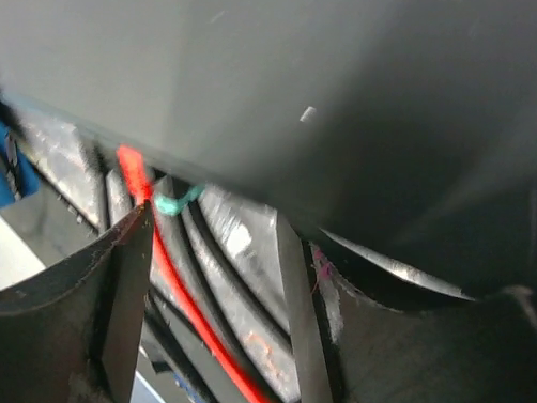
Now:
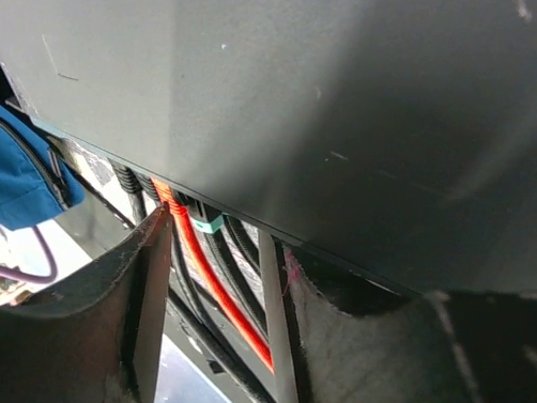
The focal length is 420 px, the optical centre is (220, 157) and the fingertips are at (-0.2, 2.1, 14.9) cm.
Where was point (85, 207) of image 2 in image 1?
[36, 200]
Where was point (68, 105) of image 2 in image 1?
[53, 75]
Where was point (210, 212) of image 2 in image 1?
[179, 190]
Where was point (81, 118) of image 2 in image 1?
[67, 89]
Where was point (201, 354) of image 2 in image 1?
[143, 353]
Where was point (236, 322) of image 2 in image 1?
[191, 314]
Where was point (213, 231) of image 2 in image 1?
[175, 213]
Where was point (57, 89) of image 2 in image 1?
[42, 60]
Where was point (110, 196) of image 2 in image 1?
[66, 189]
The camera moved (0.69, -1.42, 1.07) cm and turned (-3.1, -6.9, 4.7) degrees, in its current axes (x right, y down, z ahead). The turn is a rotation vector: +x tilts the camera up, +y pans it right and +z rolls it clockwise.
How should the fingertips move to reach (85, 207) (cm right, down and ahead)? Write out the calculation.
In image 1: (36, 200)
Lens distortion: small
With the camera's turn undone = (36, 200) rotated by (3.1, 6.9, -4.7) degrees = (97, 188)
Parallax in y = 188 − 207 = -19 px
Pixels from centre = 188 − 157 = 31 px
Depth = (focal length × move down − pixels from centre × move ahead) ÷ parallax = (420 × (-1.42) − 31 × 1.07) ÷ (-19) = (-596.4 − 33.17) ÷ (-19) = -629.57 ÷ (-19) = 33.1 cm
Right of the camera = (x − centre x) × depth ÷ focal length = (85 − 220) × 33.1 ÷ 420 = -10.6 cm
Down from the camera = (y − centre y) × depth ÷ focal length = (207 − 157) × 33.1 ÷ 420 = 3.9 cm
Offset = (right, down, depth) − fingertips = (-10.6, 3.9, 33.1) − (-0.2, 2.1, 14.9) = (-10.4, 1.8, 18.2) cm
Between the fingers? no
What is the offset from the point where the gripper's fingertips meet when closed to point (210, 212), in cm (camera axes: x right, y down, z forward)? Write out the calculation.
In image 1: (179, 190)
Lens distortion: small
With the camera's turn undone = (179, 190) rotated by (3.1, 6.9, -4.7) degrees = (232, 168)
Parallax in y = 168 − 212 = -44 px
Pixels from centre = 168 − 157 = 11 px
Depth = (focal length × move down − pixels from centre × move ahead) ÷ parallax = (420 × (-1.42) − 11 × 1.07) ÷ (-44) = (-596.4 − 11.77) ÷ (-44) = -608.17 ÷ (-44) = 13.8 cm
Right of the camera = (x − centre x) × depth ÷ focal length = (210 − 220) × 13.8 ÷ 420 = -0.3 cm
Down from the camera = (y − centre y) × depth ÷ focal length = (212 − 157) × 13.8 ÷ 420 = 1.8 cm
Offset = (right, down, depth) − fingertips = (-0.3, 1.8, 13.8) − (-0.2, 2.1, 14.9) = (-0.1, -0.3, -1.1) cm
Between the fingers? maybe
